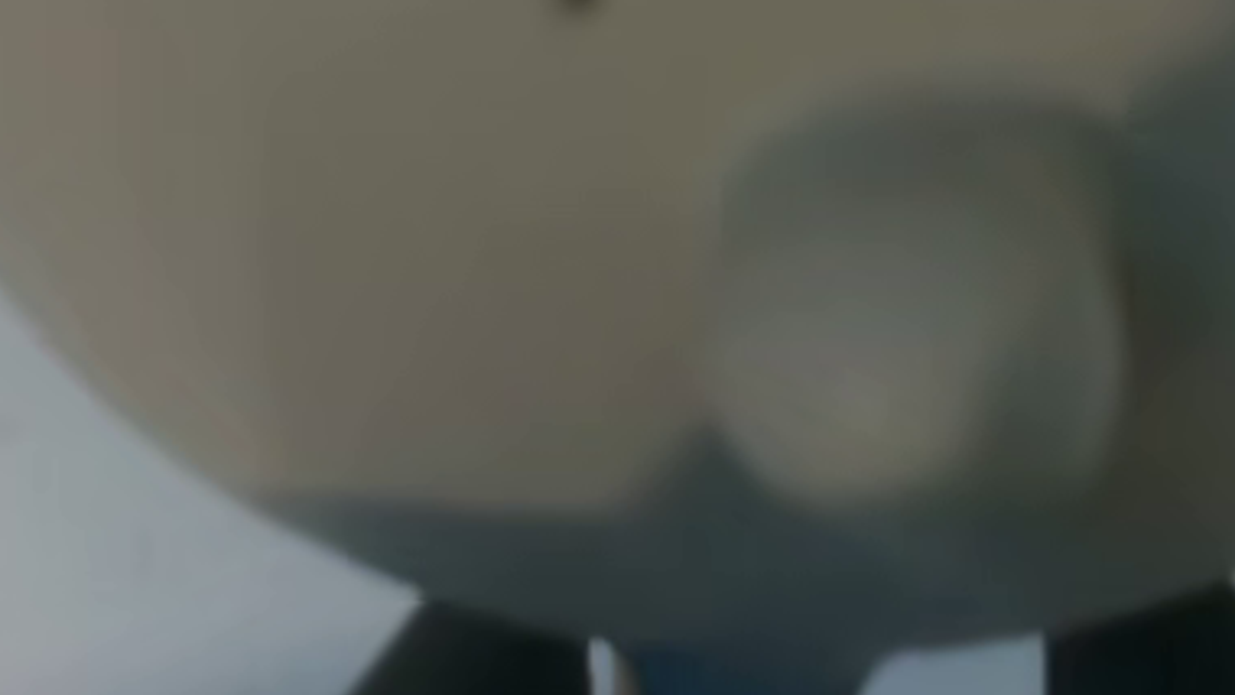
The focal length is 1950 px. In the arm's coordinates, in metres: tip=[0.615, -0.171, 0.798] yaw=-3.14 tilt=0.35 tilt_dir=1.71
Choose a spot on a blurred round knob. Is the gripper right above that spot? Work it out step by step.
Blurred round knob: pixel (908, 293)
Spot straight below the gripper: (732, 107)
Offset right in the image ≈ 0.001 m
Offset up in the image ≈ 0.051 m (measured in the arm's xy plane; from this camera angle, the point appears below the landing spot)
Image right, in the arm's axes = (cos(yaw), sin(yaw)) = (cos(-3.14), sin(-3.14)) = (-1.000, -0.002)
Image up, in the arm's axes = (-sin(yaw), cos(yaw)) = (0.002, -1.000)
Move = offset right × image right + offset up × image up = 0.001 × (-1.000, -0.002) + 0.051 × (0.002, -1.000) = (-0.001, -0.051) m
Goal = tip + move = (0.615, -0.171) + (-0.001, -0.051) = (0.614, -0.222) m
Length of the move = √((-0.001)² + (-0.051)²) = 0.051 m
Lined up (within 0.02 m)? 0.051 ≥ 0.02, so no
